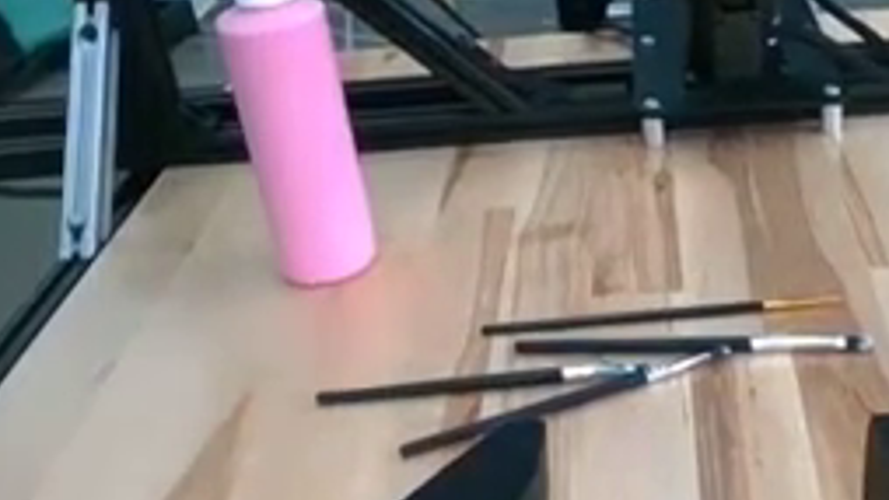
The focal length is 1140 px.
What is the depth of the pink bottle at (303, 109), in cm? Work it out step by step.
Real size: about 5.0 cm
Edges: (241, 126), (346, 98)
Size in the image = sqrt((346 - 241)^2 + (126 - 98)^2) = 109 px
Depth = focal length * real size / size in the image = 1140 * 5.0 / 109 = 52.3 cm
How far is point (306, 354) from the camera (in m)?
0.517
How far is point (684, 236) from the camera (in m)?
0.584
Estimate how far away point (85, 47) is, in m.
0.642
